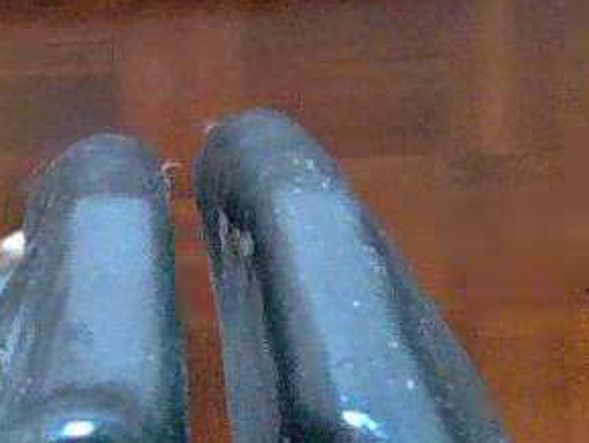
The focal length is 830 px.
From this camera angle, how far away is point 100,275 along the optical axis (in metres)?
0.062

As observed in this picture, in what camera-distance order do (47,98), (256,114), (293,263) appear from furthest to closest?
(47,98)
(256,114)
(293,263)

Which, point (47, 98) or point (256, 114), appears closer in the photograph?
point (256, 114)

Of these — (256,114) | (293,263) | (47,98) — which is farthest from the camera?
(47,98)

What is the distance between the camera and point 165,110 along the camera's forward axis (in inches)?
25.42

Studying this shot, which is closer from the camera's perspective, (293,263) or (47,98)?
(293,263)

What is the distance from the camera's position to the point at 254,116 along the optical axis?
0.090m

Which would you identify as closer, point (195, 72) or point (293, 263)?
point (293, 263)

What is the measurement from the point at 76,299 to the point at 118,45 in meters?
0.604

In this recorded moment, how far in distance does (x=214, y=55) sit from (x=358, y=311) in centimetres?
59.6

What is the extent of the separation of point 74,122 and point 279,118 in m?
0.574

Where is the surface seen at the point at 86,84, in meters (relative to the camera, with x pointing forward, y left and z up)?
(0.636, 0.170, 0.111)

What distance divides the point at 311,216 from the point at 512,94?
0.662 metres

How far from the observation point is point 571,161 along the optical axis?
72.1cm

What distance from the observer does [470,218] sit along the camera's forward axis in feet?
2.329

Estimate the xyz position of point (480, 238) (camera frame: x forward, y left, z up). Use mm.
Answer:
(715, -153, -14)

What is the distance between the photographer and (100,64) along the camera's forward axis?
63.5 centimetres

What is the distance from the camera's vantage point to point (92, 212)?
0.225 ft

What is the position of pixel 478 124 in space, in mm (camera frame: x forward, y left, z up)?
(697, -148, 80)

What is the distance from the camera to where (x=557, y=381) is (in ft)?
2.468

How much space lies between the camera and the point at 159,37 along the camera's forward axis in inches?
24.82

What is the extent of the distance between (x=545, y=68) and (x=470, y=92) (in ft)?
0.220

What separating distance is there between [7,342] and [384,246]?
1.28 inches
